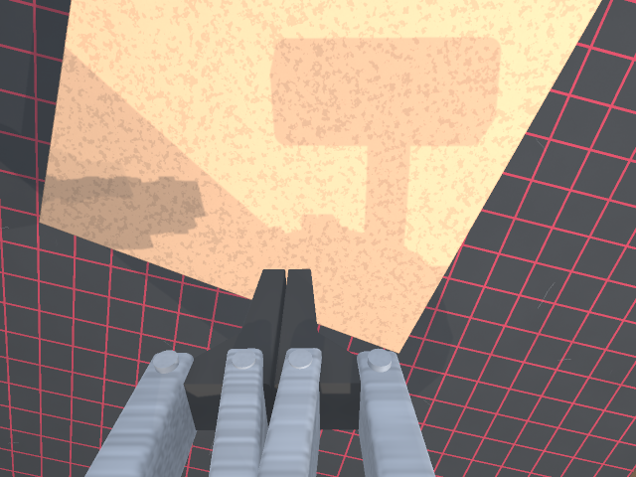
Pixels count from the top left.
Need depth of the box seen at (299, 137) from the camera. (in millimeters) 167 mm
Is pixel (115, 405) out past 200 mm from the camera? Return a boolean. true
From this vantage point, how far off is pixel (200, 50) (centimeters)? 15.7 cm
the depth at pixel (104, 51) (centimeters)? 15.9 cm
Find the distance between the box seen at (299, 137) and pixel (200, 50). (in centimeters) 5.1 cm
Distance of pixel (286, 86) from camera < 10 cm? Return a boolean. false
